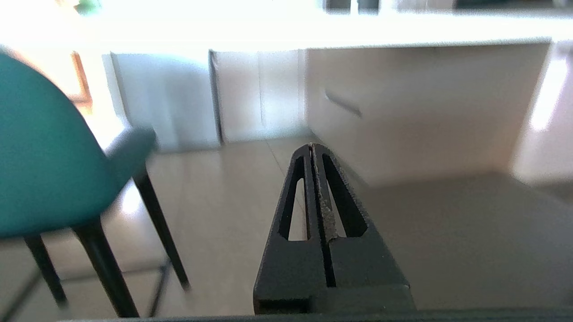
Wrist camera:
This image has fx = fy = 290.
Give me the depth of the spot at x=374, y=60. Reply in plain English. Somewhere near 1.32 m.
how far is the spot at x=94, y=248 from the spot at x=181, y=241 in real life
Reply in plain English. Around 0.74 m, point to point.
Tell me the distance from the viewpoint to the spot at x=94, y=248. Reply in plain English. The spot at x=94, y=248 sits about 0.53 m away.
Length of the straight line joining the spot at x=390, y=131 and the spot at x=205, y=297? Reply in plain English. About 1.00 m apart.
